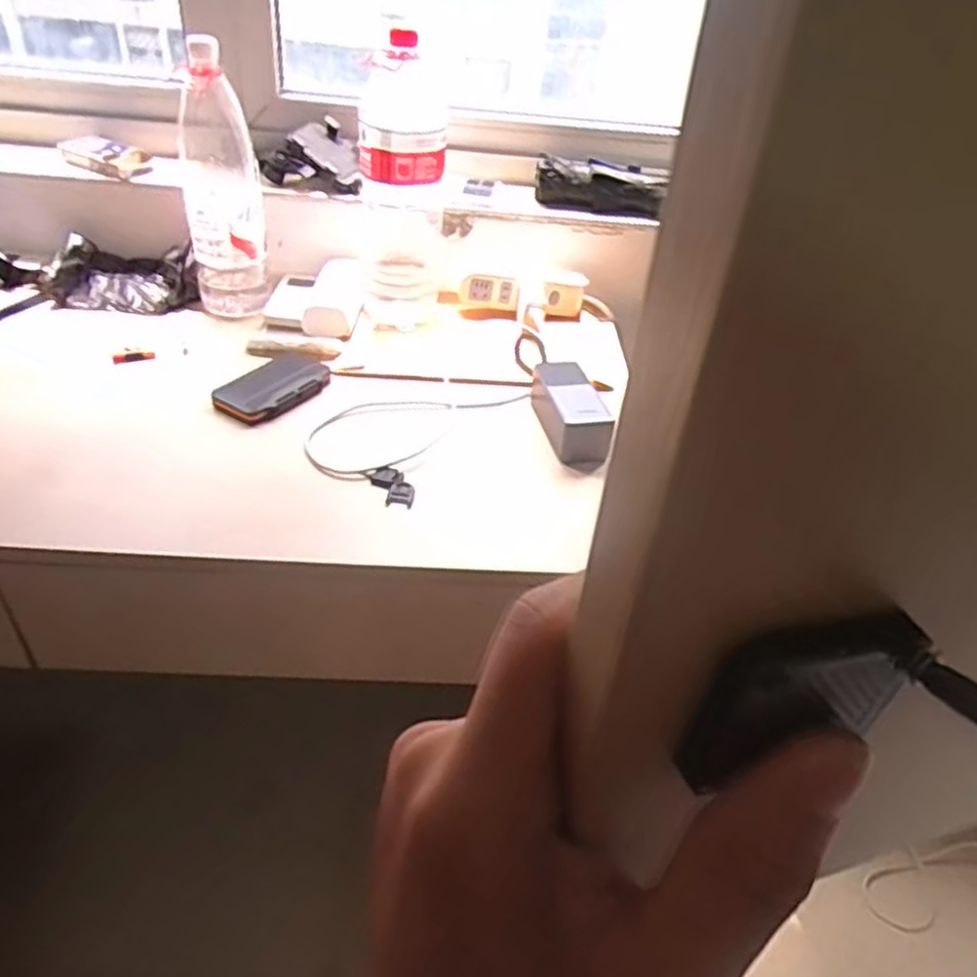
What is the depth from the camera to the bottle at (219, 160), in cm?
94.1
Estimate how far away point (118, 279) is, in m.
0.995
